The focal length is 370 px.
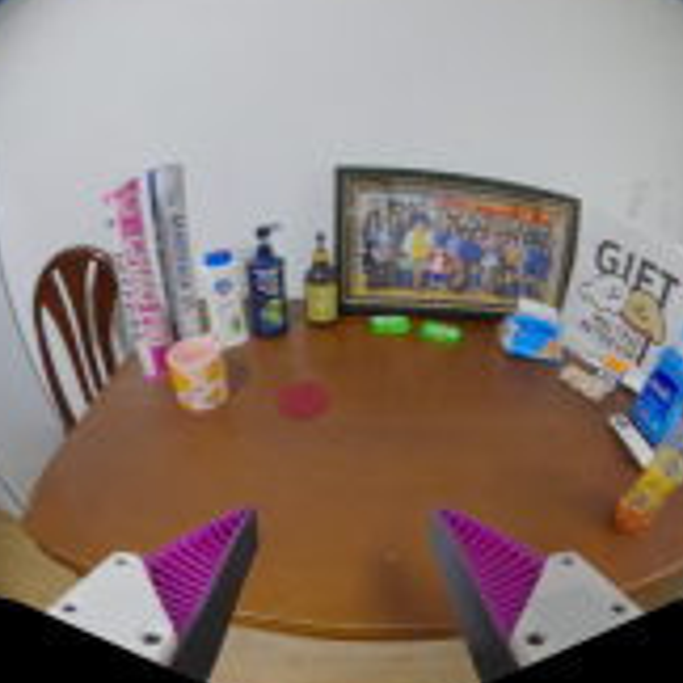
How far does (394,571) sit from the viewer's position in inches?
14.09

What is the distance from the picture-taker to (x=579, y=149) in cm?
72.5

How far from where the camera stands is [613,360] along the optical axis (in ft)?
2.186

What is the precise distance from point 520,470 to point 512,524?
103 mm

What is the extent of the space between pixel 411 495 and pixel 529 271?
0.665 m

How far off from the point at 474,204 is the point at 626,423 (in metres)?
0.585

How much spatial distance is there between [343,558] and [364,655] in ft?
3.420

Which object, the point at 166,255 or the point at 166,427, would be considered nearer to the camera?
the point at 166,427

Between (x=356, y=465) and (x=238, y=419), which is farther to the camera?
(x=238, y=419)

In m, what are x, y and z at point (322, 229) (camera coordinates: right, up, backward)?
(-0.048, 0.282, -0.896)

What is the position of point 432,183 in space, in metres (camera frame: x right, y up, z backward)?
(0.202, 0.363, -0.766)

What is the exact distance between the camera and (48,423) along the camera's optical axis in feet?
3.635

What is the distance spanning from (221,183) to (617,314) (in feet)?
3.251

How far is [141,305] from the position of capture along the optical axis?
0.582 metres

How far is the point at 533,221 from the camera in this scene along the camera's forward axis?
2.590 feet

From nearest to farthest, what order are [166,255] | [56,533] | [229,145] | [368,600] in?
[368,600] → [56,533] → [166,255] → [229,145]

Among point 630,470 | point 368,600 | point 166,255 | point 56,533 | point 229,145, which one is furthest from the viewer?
point 229,145

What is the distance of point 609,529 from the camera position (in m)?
0.363

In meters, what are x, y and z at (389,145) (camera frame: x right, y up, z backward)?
(0.112, 0.472, -0.787)

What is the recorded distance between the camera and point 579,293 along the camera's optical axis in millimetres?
723

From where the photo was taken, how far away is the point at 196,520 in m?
0.412

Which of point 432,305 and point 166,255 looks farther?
point 432,305

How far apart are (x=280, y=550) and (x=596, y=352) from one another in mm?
780
